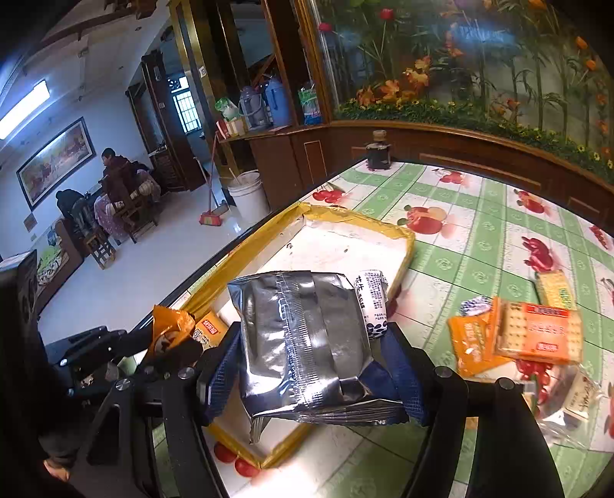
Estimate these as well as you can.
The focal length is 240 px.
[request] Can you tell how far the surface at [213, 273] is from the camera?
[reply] 27.0 cm
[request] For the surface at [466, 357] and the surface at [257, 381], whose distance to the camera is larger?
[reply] the surface at [466, 357]
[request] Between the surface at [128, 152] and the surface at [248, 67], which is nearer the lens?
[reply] the surface at [248, 67]
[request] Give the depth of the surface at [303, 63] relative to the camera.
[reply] 113.7 cm
